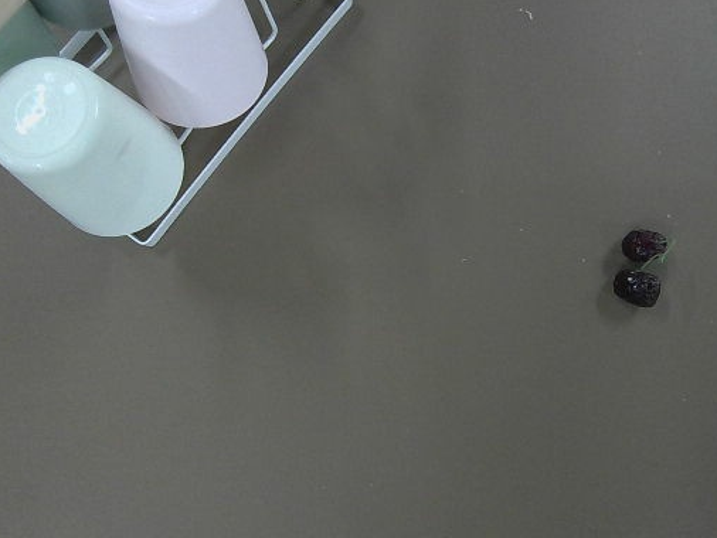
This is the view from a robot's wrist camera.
Between the spot at (68, 119) and the spot at (690, 51), the lens is nearest to the spot at (68, 119).
The spot at (102, 531) and the spot at (68, 119) sit about 27.7 centimeters from each other.
The spot at (479, 531) and the spot at (690, 51) are 36.9 centimeters apart.
